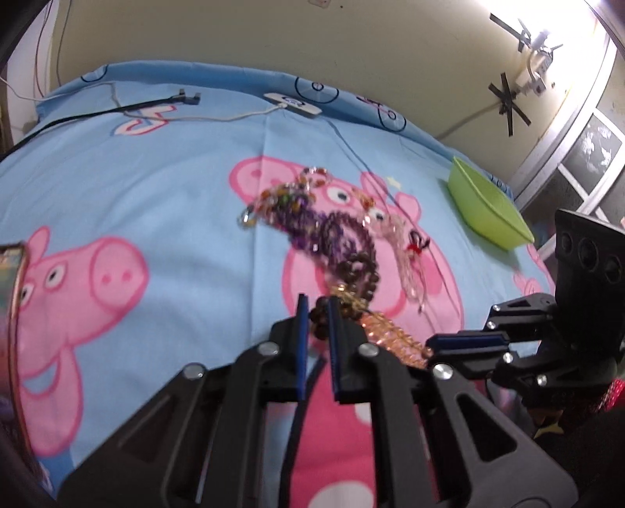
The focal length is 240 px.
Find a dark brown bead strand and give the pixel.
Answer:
(358, 273)

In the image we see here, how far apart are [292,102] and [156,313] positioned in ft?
1.18

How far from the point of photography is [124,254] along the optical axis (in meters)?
0.12

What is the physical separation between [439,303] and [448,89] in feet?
1.53

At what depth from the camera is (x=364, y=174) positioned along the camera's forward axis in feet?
0.91

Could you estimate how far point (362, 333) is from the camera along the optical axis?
90 mm

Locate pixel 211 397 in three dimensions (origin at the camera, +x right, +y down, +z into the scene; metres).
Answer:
(-0.033, 0.048, 0.061)

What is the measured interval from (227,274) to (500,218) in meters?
0.34

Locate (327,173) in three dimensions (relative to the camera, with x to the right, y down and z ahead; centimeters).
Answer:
(1.2, -7.9, 24.8)

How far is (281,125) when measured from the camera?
0.29m

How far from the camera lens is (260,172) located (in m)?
0.21

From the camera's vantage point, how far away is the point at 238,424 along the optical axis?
0.04 meters

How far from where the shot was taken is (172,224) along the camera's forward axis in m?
0.14

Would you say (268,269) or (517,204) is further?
(517,204)

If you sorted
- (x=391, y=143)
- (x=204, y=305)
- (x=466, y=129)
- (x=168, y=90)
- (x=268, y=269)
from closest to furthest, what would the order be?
(x=204, y=305) → (x=268, y=269) → (x=168, y=90) → (x=391, y=143) → (x=466, y=129)

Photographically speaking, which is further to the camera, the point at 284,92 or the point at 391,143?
the point at 391,143

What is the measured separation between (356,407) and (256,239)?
126 mm

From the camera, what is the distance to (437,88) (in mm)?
376
